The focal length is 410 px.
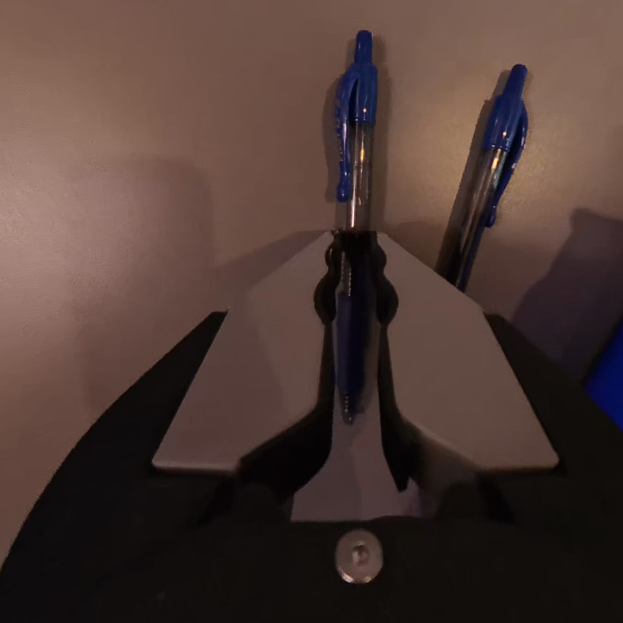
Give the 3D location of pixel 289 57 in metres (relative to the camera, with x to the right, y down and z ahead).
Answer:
(-0.007, -0.088, 0.135)

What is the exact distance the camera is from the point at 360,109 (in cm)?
12.9

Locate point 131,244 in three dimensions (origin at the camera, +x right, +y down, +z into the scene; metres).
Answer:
(-0.065, -0.026, 0.158)

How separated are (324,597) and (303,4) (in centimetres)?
15.8

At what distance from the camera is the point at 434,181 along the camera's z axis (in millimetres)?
145

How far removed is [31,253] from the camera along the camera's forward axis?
0.528 feet

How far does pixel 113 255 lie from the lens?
160 millimetres

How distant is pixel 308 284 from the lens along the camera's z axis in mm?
105

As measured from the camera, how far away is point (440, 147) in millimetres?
141

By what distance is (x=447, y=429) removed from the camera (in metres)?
0.069

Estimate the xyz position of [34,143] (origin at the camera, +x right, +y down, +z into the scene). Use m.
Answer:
(-0.095, -0.059, 0.149)

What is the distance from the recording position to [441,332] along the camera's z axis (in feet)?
0.289

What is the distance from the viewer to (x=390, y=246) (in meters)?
0.119
